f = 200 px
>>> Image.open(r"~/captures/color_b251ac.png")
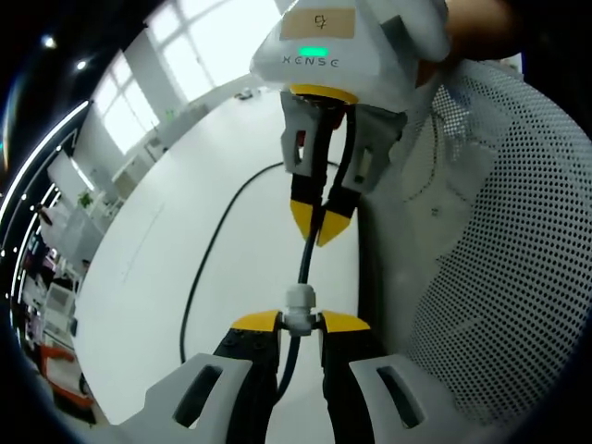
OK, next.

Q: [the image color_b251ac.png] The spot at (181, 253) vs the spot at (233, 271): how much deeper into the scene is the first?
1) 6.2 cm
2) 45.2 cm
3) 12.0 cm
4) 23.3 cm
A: 1
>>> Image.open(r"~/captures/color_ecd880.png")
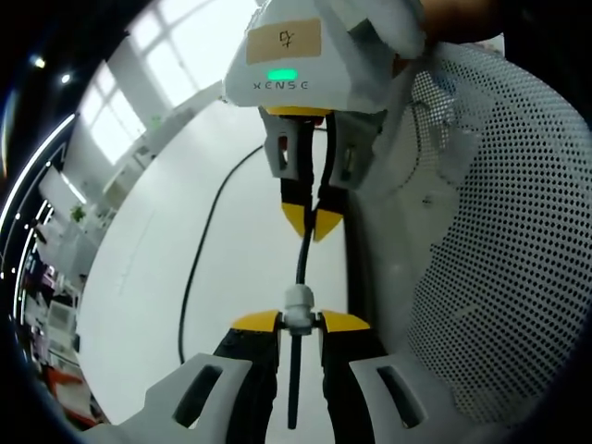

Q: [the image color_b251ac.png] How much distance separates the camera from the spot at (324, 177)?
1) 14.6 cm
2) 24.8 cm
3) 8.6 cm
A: 1
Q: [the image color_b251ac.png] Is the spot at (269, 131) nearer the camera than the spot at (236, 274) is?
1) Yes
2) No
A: 2
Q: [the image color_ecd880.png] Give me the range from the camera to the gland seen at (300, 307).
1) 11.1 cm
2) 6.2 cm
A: 1
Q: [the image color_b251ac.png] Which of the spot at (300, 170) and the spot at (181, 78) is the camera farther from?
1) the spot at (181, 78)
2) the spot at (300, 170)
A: 1
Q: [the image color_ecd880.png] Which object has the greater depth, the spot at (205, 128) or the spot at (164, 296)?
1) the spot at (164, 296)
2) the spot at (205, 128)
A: 2
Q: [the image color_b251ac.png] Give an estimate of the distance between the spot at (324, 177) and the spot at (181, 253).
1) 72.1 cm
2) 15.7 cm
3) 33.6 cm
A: 3
